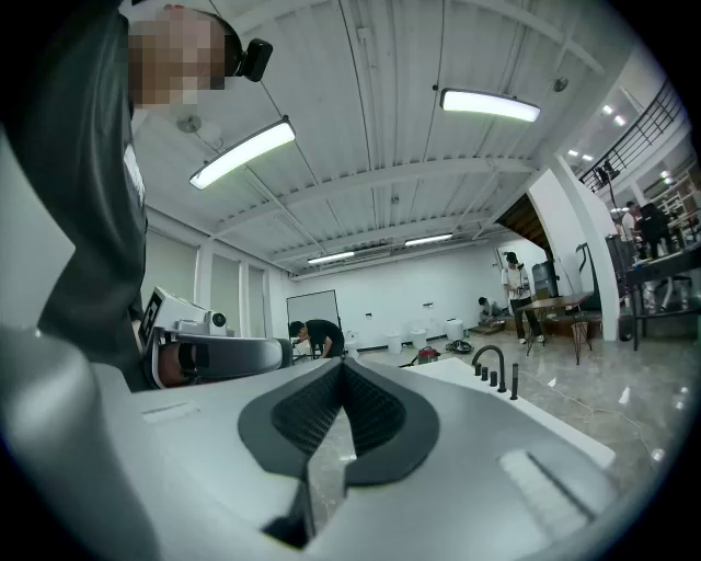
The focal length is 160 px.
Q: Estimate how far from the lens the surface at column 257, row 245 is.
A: approx. 11.7 ft
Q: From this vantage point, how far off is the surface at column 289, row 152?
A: approx. 5.1 ft
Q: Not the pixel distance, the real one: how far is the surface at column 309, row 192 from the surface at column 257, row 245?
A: approx. 7.1 ft
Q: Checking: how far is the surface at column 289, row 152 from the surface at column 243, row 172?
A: approx. 2.1 ft
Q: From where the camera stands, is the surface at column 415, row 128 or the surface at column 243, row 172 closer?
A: the surface at column 415, row 128
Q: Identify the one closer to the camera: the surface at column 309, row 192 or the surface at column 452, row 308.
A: the surface at column 309, row 192
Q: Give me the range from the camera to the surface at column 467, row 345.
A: approx. 9.3 ft
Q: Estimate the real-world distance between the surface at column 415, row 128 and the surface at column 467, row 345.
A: approx. 12.4 ft
